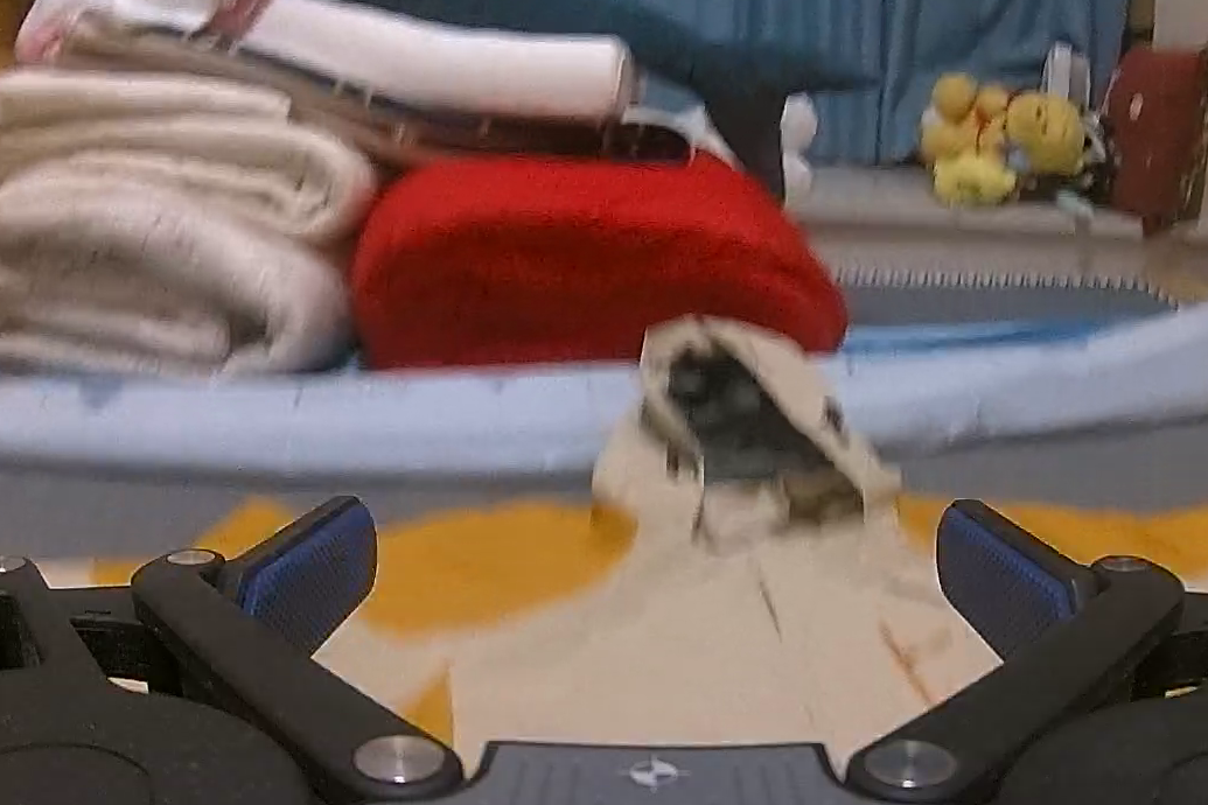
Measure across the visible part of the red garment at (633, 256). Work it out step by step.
Real size ~ 54.0 cm
Edges: (353, 266), (811, 250)
Size in the image = sqrt((811 - 353)**2 + (266 - 250)**2) = 458 px
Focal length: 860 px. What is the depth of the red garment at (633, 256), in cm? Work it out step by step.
Distance = focal length * real size / size in the image = 860 * 54.0 / 458 = 101.4 cm
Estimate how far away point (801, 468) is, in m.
0.714
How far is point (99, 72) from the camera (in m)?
0.900
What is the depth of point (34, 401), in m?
0.761
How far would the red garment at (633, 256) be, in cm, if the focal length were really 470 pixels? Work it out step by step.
Distance = focal length * real size / size in the image = 470 * 54.0 / 458 = 55.4 cm
